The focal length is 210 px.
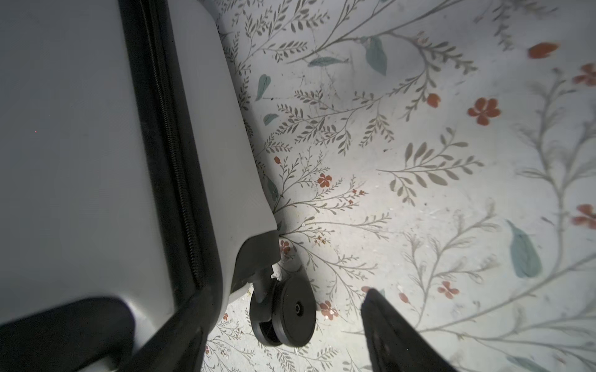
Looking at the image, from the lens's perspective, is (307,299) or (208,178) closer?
(208,178)

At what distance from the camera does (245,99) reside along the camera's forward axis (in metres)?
0.272

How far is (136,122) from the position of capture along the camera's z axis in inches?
5.79

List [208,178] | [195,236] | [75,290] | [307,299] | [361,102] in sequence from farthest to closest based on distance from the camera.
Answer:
[307,299], [361,102], [208,178], [195,236], [75,290]

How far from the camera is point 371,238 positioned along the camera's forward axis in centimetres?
19.0

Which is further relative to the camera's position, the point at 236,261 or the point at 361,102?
the point at 361,102

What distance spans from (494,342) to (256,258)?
182 mm

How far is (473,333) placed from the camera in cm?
15.2

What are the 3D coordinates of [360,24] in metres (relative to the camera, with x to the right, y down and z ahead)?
(0.066, -0.132, 0.187)

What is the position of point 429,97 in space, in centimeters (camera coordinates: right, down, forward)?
(11.0, -6.1, 16.1)

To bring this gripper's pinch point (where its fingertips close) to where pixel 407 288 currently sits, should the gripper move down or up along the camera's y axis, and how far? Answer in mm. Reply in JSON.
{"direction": "down", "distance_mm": 34}

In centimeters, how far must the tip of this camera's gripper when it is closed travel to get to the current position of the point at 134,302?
8.6

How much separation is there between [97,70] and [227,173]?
108 mm

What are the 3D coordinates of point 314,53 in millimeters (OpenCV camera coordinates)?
(28, -123, 213)

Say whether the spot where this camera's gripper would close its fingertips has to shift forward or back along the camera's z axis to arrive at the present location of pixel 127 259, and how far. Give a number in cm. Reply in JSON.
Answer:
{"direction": "forward", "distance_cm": 2.4}

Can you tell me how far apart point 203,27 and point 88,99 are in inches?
6.03

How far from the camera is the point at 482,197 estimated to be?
146 mm

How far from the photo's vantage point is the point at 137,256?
122 mm

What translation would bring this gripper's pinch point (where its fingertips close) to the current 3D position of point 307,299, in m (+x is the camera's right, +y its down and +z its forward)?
(0.022, 0.062, 0.119)

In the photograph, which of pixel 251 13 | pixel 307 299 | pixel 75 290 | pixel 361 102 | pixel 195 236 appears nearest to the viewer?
pixel 75 290

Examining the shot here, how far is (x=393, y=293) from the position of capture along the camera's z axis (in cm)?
18.1

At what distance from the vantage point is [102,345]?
0.107 meters

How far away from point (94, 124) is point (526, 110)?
0.272 meters

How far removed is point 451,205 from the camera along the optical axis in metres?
0.156

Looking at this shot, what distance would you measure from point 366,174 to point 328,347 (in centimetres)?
17.5

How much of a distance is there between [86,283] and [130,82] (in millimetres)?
127

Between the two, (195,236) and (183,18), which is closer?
(195,236)
